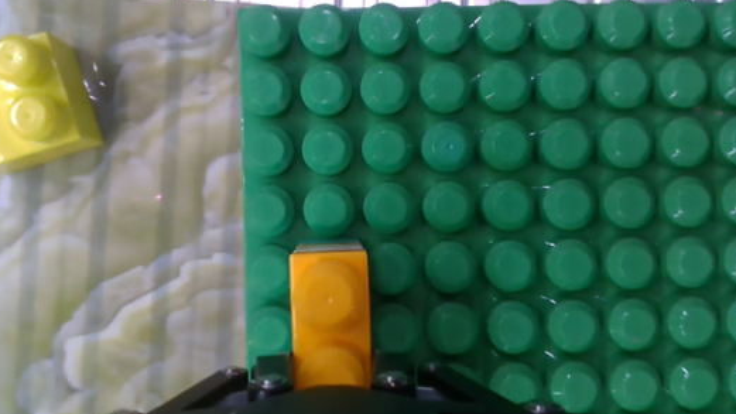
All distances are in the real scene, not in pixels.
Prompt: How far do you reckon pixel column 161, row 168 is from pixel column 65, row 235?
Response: 0.070 m.

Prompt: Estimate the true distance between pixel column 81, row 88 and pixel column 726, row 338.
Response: 0.348 m.

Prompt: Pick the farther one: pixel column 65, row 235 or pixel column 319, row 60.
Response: Pixel column 65, row 235.

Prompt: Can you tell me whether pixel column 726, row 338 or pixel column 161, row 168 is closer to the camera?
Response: Pixel column 726, row 338.

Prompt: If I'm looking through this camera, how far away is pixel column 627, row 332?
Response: 0.219 m.

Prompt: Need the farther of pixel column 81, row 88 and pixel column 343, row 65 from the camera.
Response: Pixel column 81, row 88.

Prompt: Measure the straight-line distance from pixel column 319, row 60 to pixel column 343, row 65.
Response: 0.008 m.

